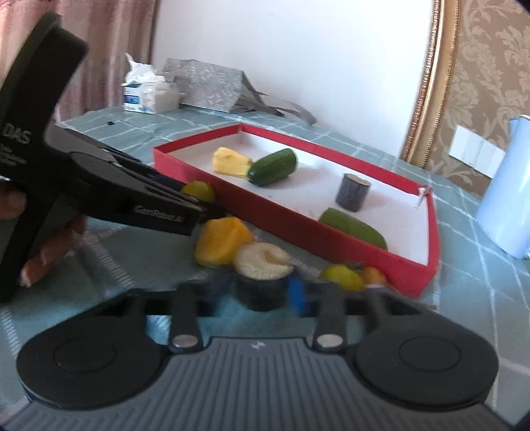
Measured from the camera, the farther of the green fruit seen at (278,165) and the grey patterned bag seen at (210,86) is the grey patterned bag.
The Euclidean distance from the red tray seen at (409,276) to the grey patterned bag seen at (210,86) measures 62 centimeters.
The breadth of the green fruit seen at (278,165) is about 3 centimeters.
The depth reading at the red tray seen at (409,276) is 16 centimeters.
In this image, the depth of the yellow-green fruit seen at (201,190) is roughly 21 centimeters.
